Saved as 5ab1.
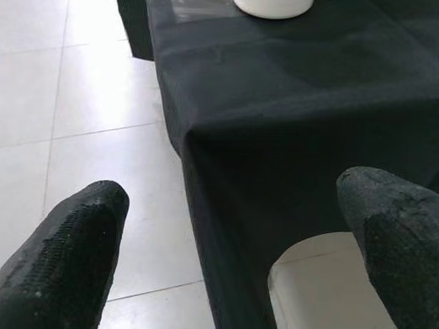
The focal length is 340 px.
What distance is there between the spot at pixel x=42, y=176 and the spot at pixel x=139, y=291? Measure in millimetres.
approx 477 millimetres
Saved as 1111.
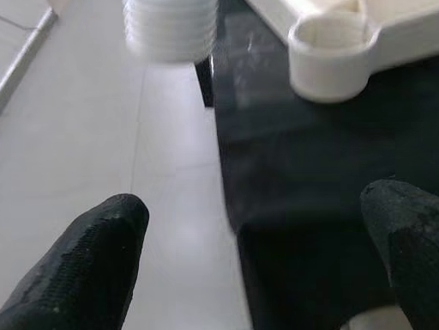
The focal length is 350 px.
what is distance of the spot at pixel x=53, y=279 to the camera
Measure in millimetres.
The depth is 64 millimetres.
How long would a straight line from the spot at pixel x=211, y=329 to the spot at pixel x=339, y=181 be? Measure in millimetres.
It's about 751 millimetres.
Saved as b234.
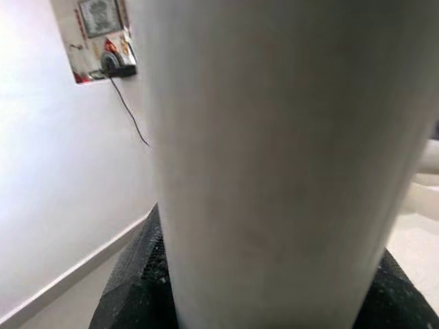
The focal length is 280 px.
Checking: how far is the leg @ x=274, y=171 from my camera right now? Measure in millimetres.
Close to 51 millimetres.
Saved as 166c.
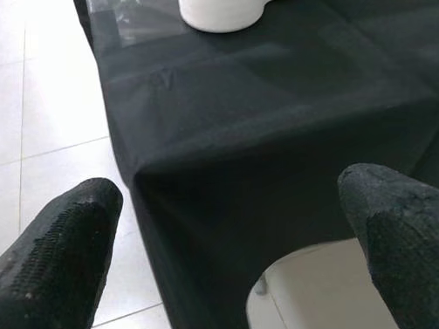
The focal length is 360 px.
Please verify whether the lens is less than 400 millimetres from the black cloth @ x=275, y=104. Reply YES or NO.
YES.
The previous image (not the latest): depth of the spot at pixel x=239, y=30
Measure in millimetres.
I'd estimate 43 millimetres.
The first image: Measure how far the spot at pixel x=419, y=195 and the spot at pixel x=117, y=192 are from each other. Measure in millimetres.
That's roughly 74 millimetres.
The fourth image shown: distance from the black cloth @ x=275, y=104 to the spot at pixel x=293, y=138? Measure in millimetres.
Just about 24 millimetres.
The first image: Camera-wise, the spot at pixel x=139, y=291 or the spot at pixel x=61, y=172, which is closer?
Looks like the spot at pixel x=139, y=291.
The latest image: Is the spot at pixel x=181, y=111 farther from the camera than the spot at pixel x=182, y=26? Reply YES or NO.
NO.
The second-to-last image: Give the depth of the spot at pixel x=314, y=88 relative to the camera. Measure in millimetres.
The spot at pixel x=314, y=88 sits about 44 millimetres away.
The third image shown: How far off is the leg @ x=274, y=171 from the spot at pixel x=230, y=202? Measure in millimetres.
They're about 11 millimetres apart.
